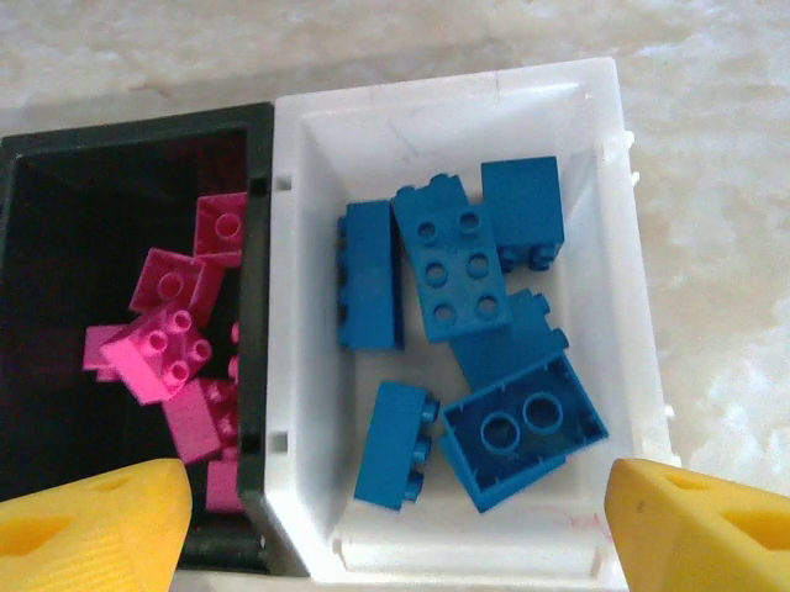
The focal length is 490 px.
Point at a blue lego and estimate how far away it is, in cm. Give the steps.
Position in the image: (404, 410)
Edges: (384, 506), (411, 387)
Size in pixels = sqrt((411 - 384)^2 + (506 - 387)^2) = 122 px
Actual size ≈ 4.7 cm
Distance = focal length * actual size / size in pixels = 490 * 4.7 / 122 = 18.9 cm
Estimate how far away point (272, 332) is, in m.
0.162
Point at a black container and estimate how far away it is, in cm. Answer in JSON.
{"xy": [94, 196], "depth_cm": 22.8}
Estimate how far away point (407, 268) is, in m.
0.233
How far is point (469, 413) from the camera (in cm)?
16.9
